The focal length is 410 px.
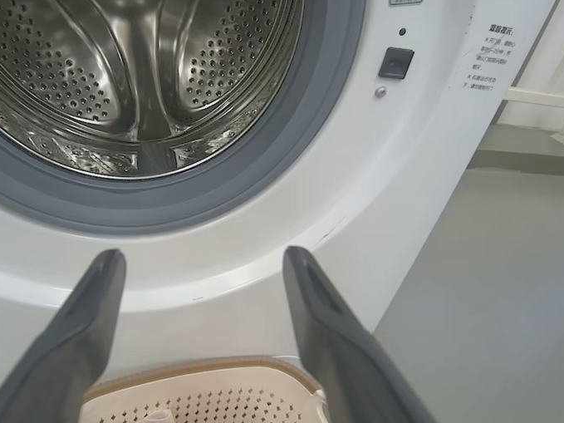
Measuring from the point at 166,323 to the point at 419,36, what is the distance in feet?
1.03

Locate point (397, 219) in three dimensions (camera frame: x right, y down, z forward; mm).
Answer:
(97, 7, 378)

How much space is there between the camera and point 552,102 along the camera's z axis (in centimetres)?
132.3

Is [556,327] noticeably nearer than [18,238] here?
No

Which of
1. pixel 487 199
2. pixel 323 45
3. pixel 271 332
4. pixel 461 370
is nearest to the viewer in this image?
pixel 323 45

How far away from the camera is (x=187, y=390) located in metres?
0.41

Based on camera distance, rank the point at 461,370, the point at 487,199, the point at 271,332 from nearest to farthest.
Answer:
1. the point at 271,332
2. the point at 461,370
3. the point at 487,199

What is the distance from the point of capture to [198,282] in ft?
1.21

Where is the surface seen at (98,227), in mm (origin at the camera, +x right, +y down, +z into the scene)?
(-149, 14, 314)

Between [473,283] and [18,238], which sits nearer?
[18,238]

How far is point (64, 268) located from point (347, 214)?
0.808ft

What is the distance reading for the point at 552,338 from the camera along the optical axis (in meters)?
0.82

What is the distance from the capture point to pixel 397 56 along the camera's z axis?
1.007 ft

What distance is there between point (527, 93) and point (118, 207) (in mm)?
1345

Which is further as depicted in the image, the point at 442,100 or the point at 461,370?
the point at 461,370

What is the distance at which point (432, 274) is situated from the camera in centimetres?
89.0

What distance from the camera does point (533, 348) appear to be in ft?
2.56

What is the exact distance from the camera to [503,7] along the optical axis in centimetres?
29.0

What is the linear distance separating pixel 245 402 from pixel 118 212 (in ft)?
0.88

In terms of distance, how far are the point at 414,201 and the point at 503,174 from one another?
1086 millimetres

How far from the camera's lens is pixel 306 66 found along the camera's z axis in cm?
30.0

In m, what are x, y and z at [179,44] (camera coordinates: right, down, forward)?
(-0.132, -0.217, 0.505)

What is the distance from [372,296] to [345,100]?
0.21 metres
